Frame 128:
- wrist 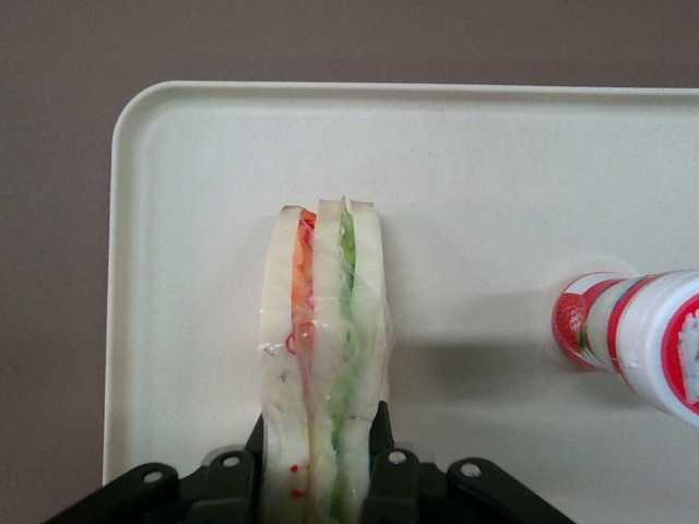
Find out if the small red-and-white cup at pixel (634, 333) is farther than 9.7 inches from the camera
no
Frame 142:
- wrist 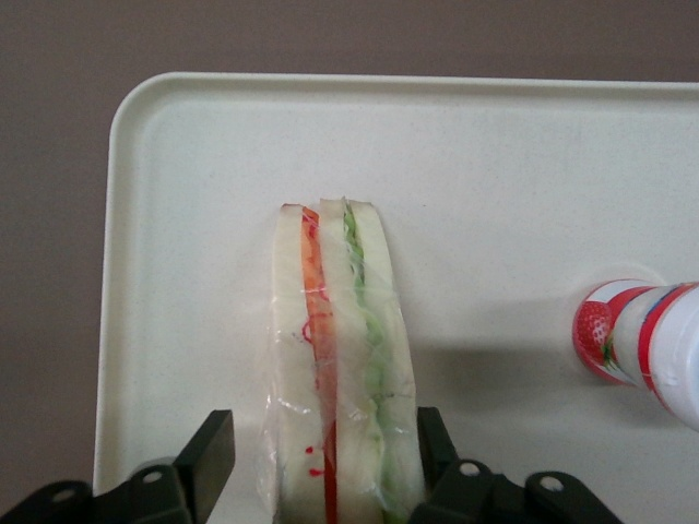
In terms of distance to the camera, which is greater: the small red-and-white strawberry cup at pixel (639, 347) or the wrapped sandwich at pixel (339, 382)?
Farther: the small red-and-white strawberry cup
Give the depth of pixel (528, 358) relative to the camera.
That's 8.1 inches.
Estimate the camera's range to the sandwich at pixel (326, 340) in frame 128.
Around 4.9 inches.
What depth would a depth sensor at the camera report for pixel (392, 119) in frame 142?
Approximately 8.3 inches.
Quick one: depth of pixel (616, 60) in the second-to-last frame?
The depth is 8.7 inches.
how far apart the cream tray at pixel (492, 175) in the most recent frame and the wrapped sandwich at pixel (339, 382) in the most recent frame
Somewhere around 5.3 inches.
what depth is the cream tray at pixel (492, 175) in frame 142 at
The cream tray at pixel (492, 175) in frame 142 sits about 8.2 inches away.
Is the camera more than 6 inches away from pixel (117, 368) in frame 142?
yes
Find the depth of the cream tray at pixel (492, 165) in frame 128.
It's roughly 8.7 inches from the lens.
